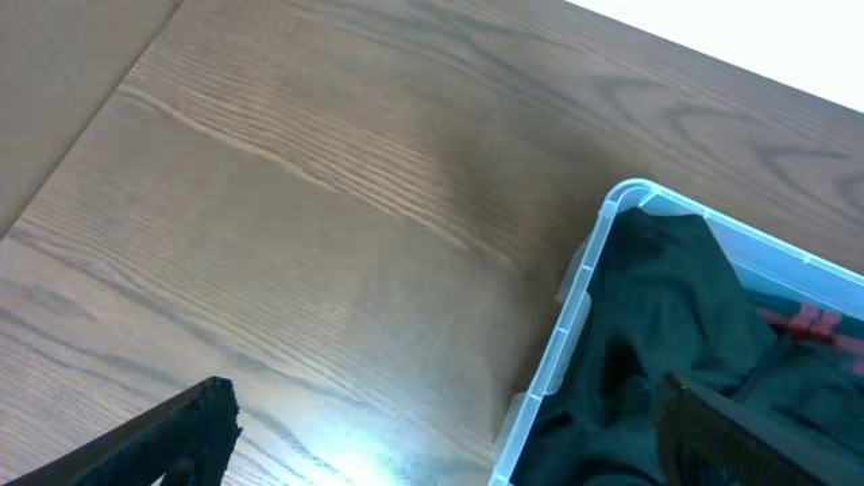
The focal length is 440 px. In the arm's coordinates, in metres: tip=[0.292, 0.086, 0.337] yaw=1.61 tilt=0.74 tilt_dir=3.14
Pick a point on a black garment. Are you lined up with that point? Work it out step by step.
Black garment: at (672, 319)
Going straight down, the gripper lands at: (418, 378)
Offset right in the image ≈ 0.198 m
Offset up in the image ≈ 0.047 m
Image right, in the arm's axes = (cos(yaw), sin(yaw)) = (cos(1.61), sin(1.61)) = (-0.039, 0.999)
Image up, in the arm's axes = (-sin(yaw), cos(yaw)) = (-0.999, -0.039)
Move = offset right × image right + offset up × image up = 0.198 × (-0.039, 0.999) + 0.047 × (-0.999, -0.039) = (-0.055, 0.196) m
New position = tip + move = (0.292, 0.086) + (-0.055, 0.196) = (0.237, 0.282) m
Distance to move = √((-0.055)² + 0.196²) = 0.204 m
Lined up (within 0.02 m)? 0.204 ≥ 0.02, so no
